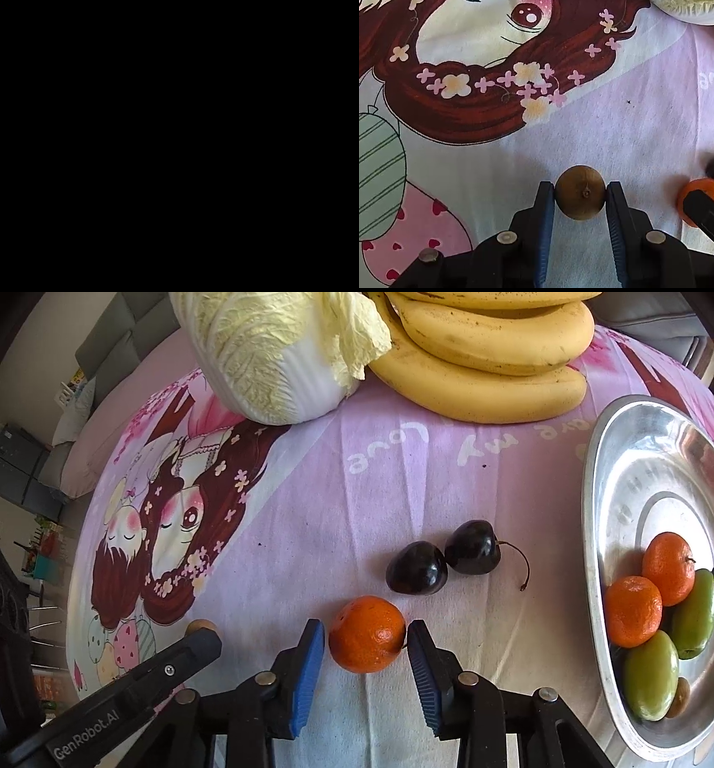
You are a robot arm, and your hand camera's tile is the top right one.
Could you estimate how far the brown fruit at pixel <581, 197> is from the camera (cm)? About 12.0 centimetres from the camera.
what is distance of the surface at <706, 265> to the camera
(in cm) It's roughly 6.0 centimetres from the lens.
What distance is the surface at <386, 65> from the camera at (cm)? 15.5 centimetres from the camera.
Can you estimate how far the brown fruit at pixel <581, 197> is from the surface at <489, 274> (cm)? Straight line: 6.7 centimetres.
What's the camera depth reading for the surface at <645, 252> (cm)? Around 7.0 centimetres.
The surface at <465, 77> and the surface at <645, 252>: distance (cm)? It comes to 14.7 centimetres.
Along the viewing direction, how far away is the surface at <489, 274> (cm)? About 6.3 centimetres from the camera.
How far does the surface at <361, 148> lie from the point of view of this shot (cm)? Somewhere near 14.7 centimetres.
